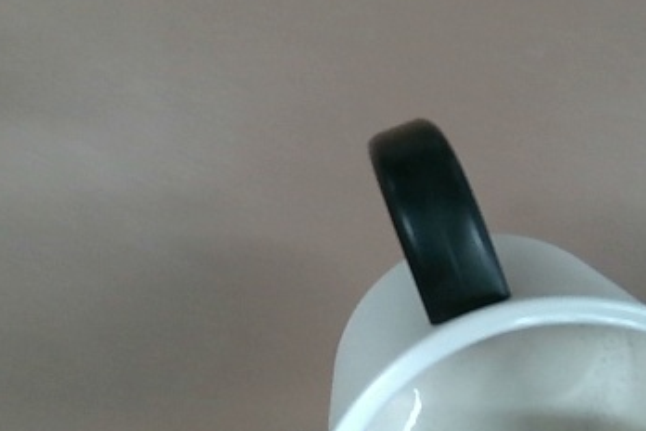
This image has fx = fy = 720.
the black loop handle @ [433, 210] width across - 1.5 centimetres.
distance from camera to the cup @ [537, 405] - 20.8 centimetres.
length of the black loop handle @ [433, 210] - 3.7 centimetres.
